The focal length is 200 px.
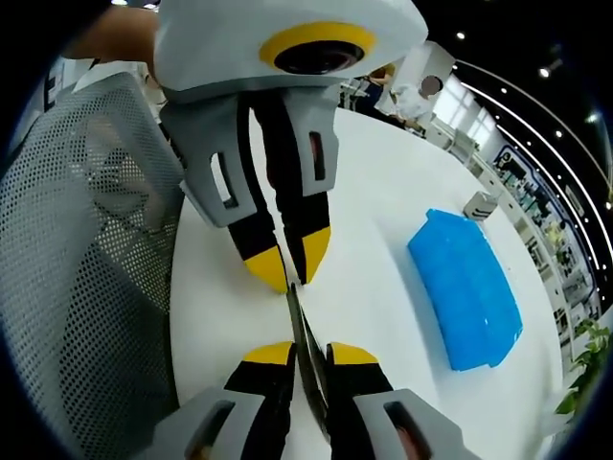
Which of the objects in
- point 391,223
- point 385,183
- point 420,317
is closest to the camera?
point 420,317

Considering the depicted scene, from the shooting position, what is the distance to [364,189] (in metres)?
0.261

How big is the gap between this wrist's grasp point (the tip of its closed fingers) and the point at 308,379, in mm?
31

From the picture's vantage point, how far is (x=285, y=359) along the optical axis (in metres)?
0.080

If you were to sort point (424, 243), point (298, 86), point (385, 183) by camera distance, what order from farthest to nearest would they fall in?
point (385, 183) → point (424, 243) → point (298, 86)

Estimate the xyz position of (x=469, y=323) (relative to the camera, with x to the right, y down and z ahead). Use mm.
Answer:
(136, 68, 121)

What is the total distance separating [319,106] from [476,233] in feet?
0.848

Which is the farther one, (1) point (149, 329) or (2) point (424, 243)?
(2) point (424, 243)

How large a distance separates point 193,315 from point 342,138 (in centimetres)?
39.2

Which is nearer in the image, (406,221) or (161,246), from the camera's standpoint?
(161,246)

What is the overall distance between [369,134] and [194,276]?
50.3 cm

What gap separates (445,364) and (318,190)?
19.1cm

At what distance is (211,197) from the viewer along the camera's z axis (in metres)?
0.081

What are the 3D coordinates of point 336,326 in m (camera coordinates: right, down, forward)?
(0.020, 0.060, 0.137)

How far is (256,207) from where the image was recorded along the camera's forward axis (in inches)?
3.77

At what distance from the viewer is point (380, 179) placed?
297mm

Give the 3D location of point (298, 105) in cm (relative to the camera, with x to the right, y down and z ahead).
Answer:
(-0.5, -6.1, 7.5)

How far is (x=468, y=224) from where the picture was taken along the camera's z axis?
0.209 meters

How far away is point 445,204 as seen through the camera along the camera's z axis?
1.095ft

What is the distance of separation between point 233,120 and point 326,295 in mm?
130

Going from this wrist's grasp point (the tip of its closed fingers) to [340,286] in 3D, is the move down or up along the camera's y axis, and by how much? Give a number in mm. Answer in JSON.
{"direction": "up", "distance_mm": 27}

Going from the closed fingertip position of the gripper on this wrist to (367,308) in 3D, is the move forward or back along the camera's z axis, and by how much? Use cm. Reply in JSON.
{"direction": "forward", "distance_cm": 2.7}

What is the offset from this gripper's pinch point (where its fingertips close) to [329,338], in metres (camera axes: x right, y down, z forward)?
(0.010, 0.005, 0.005)

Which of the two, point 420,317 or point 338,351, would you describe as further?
point 420,317

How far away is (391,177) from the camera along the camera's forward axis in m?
0.314

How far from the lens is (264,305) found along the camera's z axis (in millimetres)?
133

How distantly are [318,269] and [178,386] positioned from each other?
0.450ft
